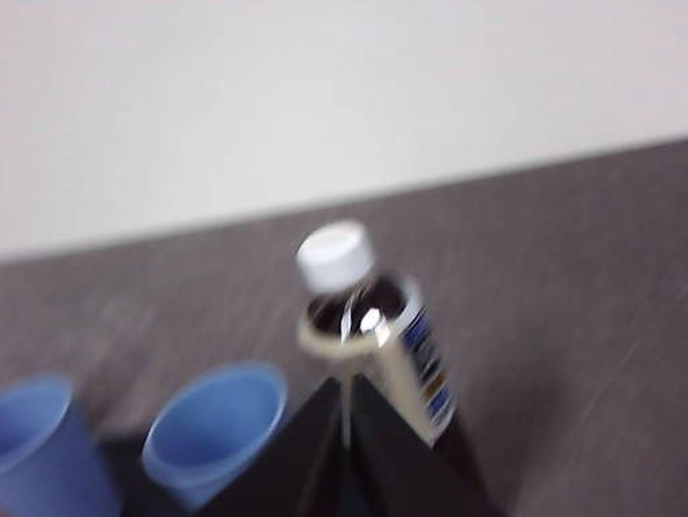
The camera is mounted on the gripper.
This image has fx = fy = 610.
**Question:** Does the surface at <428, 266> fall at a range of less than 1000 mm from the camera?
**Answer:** Yes.

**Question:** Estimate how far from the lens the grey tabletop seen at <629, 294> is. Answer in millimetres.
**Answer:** 495

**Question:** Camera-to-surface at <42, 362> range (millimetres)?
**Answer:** 685

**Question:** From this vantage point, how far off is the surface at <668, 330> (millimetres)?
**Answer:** 451

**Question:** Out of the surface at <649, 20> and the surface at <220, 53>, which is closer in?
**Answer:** surface at <649, 20>

